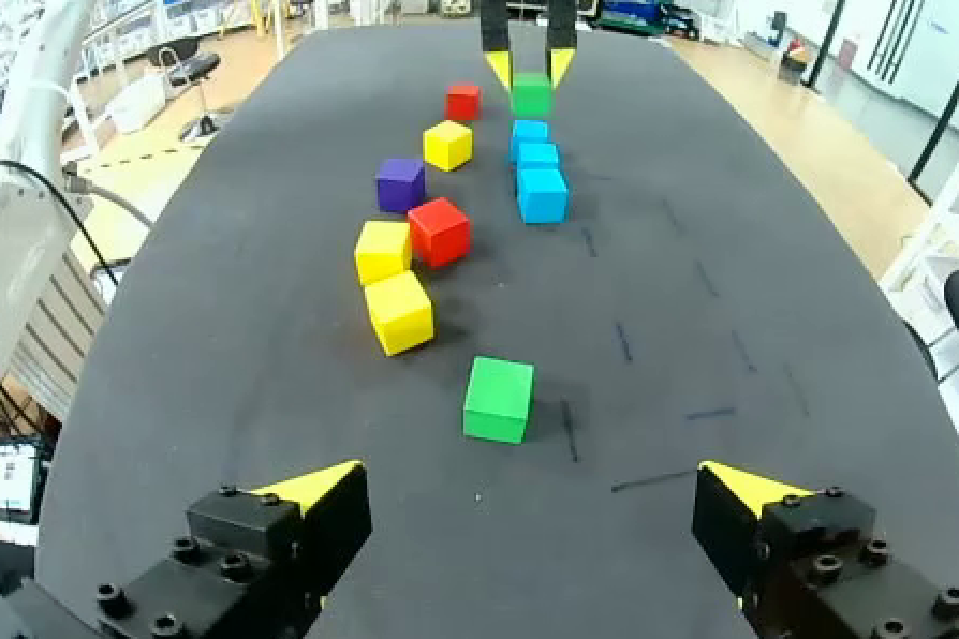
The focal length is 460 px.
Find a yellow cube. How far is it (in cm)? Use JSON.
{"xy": [397, 303], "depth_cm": 23.4}
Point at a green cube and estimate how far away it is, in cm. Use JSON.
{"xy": [498, 384], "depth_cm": 21.1}
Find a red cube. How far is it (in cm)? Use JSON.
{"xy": [440, 230], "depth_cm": 27.7}
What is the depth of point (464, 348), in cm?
25.9
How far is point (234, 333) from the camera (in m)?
0.24
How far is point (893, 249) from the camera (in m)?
1.85
